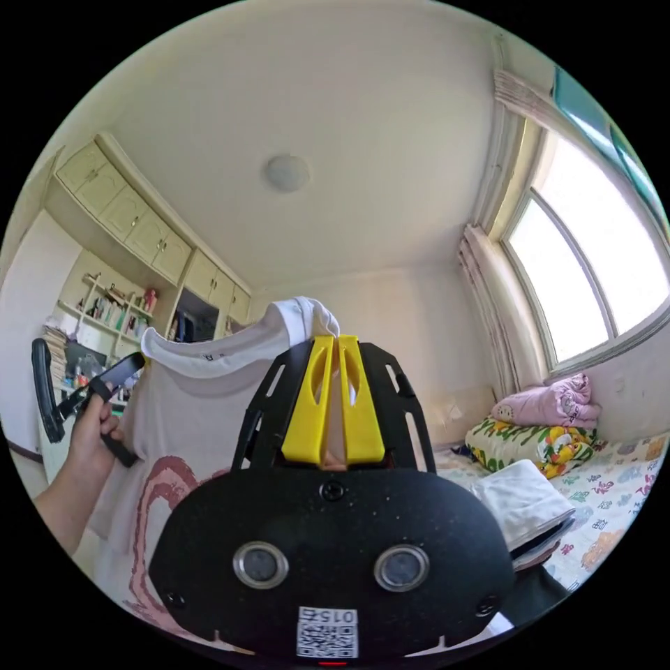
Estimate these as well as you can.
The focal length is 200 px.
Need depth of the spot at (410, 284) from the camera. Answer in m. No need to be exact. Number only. 3.7
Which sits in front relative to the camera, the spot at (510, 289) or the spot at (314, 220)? spot at (510, 289)
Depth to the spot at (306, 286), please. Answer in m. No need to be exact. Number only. 4.1
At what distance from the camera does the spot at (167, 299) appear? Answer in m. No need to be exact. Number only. 2.6
